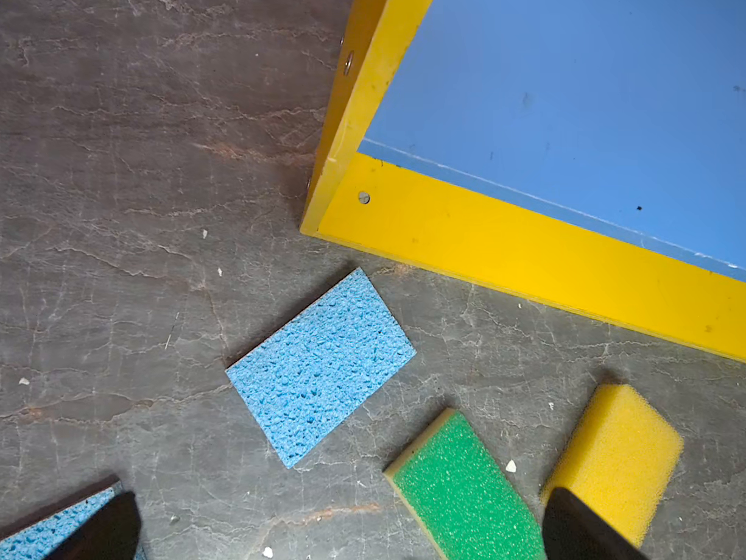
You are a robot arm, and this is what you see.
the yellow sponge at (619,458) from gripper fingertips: 31.8 cm
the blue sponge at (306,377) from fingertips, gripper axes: left: 2.4 cm; down: 10.1 cm; forward: 16.7 cm
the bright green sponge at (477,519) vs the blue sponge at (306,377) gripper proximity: the blue sponge
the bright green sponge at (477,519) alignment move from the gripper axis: right: 9.6 cm; down: 18.4 cm
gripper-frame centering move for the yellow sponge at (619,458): right: 21.4 cm; down: 17.0 cm
